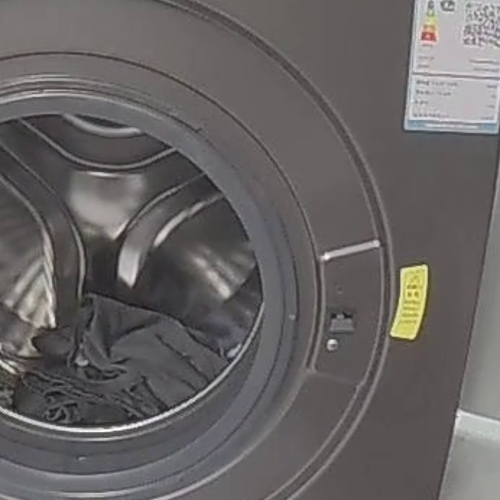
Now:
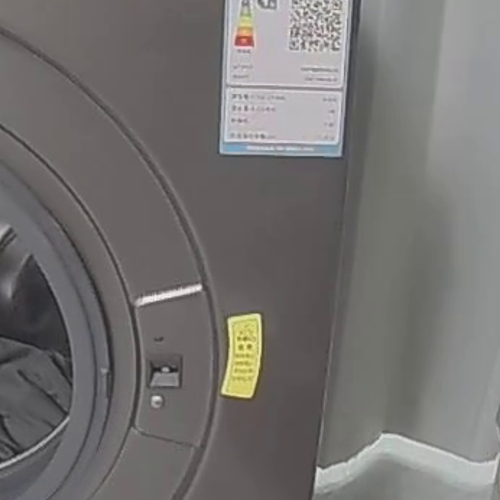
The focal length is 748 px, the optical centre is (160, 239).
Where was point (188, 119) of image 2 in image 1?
[379, 99]
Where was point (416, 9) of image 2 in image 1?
hidden
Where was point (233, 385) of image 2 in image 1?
[400, 328]
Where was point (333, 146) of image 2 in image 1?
[492, 125]
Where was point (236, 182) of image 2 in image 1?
[414, 154]
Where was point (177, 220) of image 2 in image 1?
[363, 184]
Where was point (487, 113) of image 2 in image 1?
out of view
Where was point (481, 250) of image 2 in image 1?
out of view
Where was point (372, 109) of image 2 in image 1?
hidden
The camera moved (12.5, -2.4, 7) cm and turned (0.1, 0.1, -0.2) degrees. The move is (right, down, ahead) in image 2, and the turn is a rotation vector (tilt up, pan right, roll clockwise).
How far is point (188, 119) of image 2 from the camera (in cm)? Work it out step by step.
In image 1: (379, 99)
Lens distortion: too large to triangulate
Estimated depth ≈ 39.9 cm
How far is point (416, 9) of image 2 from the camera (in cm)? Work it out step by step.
In image 1: hidden, so can't triangulate
Estimated depth ≈ 90.8 cm
